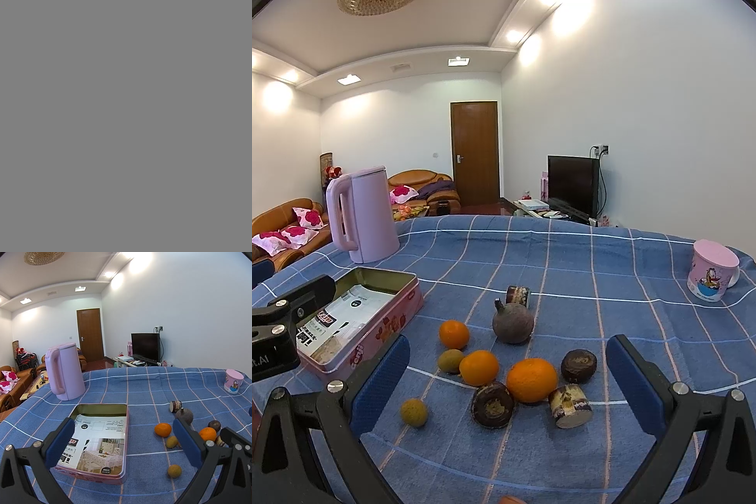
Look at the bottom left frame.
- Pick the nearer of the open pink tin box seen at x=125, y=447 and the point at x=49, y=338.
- the open pink tin box seen at x=125, y=447
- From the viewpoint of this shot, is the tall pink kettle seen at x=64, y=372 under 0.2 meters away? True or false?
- false
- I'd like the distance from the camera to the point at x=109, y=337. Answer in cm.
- 376.7 centimeters
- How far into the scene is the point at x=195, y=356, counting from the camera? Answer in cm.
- 125.9 centimeters
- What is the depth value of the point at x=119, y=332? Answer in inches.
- 120.3 inches
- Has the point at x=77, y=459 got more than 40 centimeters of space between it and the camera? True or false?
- false
